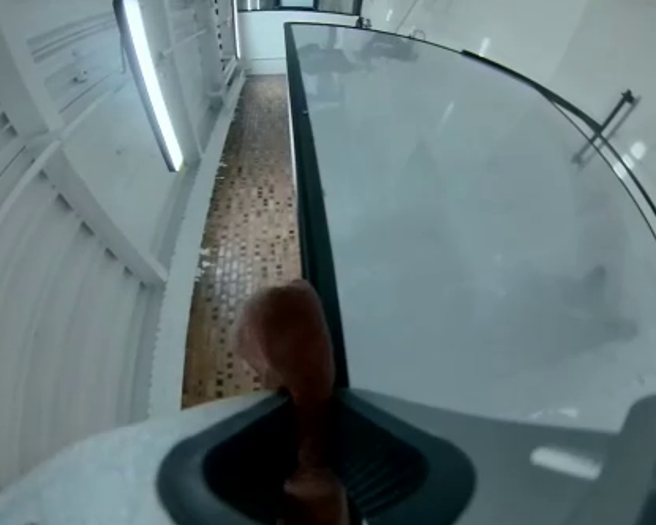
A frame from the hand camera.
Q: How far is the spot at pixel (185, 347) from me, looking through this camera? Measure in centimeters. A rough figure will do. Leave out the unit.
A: 131
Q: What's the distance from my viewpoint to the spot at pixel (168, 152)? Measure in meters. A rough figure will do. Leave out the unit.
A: 1.27
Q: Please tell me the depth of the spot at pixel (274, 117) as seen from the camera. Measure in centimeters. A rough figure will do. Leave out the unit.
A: 313
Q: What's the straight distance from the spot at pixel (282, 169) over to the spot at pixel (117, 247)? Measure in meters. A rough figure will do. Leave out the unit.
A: 1.77
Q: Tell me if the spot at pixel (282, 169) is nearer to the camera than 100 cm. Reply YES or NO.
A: NO
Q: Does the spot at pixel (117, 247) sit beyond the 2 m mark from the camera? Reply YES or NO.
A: NO
